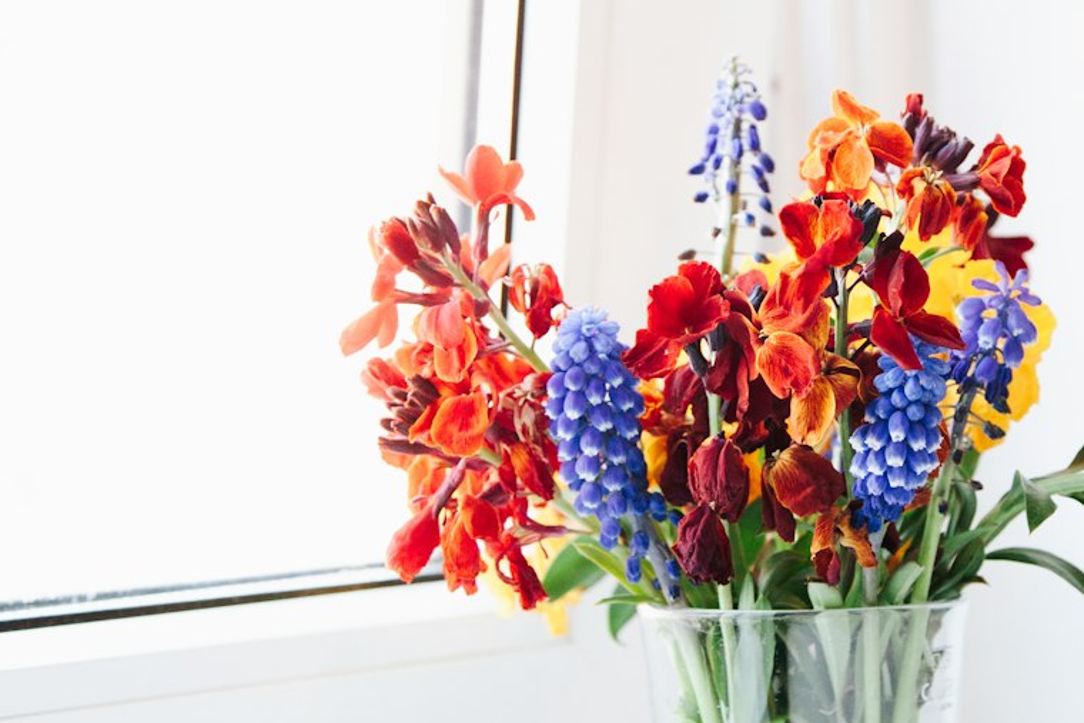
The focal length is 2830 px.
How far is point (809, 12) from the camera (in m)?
0.957
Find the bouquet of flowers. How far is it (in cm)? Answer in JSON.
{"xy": [795, 549], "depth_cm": 72.0}
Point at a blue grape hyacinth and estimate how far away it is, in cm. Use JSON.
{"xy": [601, 431], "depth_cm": 68.3}
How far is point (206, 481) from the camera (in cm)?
84.8
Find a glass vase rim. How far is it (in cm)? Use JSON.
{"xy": [798, 612], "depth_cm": 70.9}
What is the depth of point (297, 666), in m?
0.821
